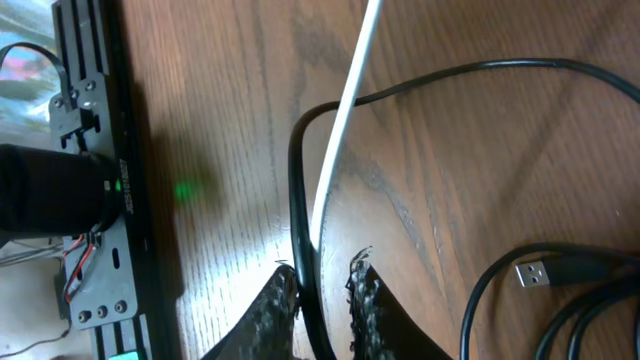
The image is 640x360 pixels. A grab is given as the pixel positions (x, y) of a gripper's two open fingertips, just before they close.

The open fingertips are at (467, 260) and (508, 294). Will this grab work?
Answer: Yes

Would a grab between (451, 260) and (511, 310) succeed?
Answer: Yes

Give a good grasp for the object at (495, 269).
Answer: [[465, 258], [512, 292]]

